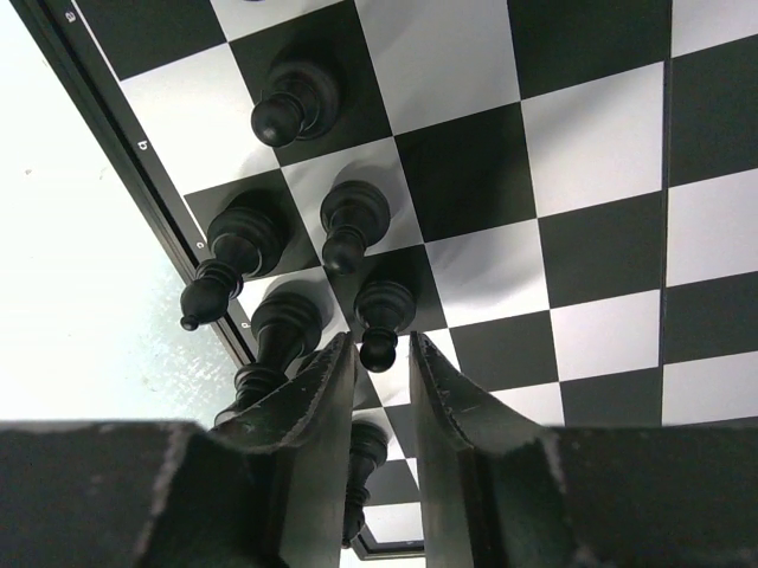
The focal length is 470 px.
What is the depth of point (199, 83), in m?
0.13
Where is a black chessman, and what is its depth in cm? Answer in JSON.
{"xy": [367, 437], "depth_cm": 19.8}
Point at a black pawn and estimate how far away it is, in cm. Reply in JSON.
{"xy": [357, 215], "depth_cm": 13.3}
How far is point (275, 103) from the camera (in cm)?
10.2
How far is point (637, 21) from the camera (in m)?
0.11
